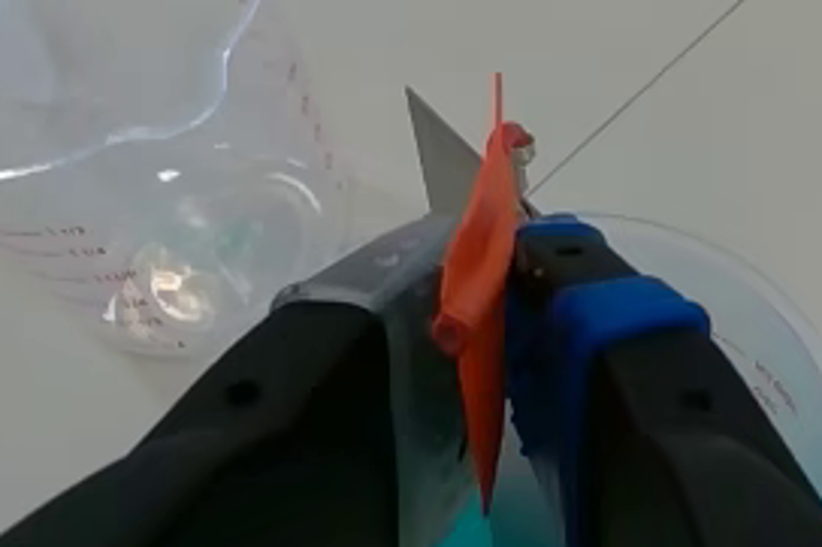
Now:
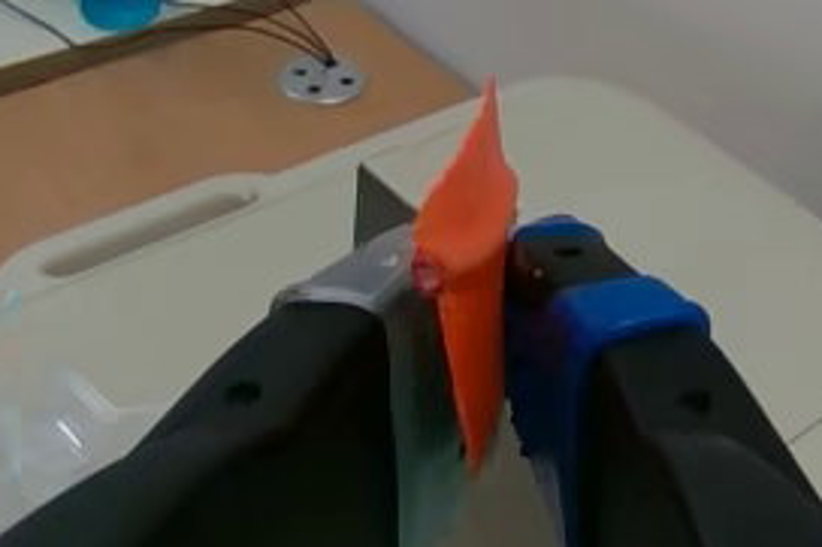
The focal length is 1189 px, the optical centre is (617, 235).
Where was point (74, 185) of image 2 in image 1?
out of view
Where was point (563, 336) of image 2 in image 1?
on the gripper
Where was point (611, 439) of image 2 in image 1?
on the gripper
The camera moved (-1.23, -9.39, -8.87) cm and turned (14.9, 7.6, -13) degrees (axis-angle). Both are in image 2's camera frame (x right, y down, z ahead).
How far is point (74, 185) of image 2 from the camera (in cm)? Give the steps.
In image 1: out of view, so can't triangulate
Depth by eye ≈ 89.6 cm
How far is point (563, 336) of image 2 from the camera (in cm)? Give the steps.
In image 1: it moves with the camera, so can't triangulate
Depth by eye ≈ 10.4 cm
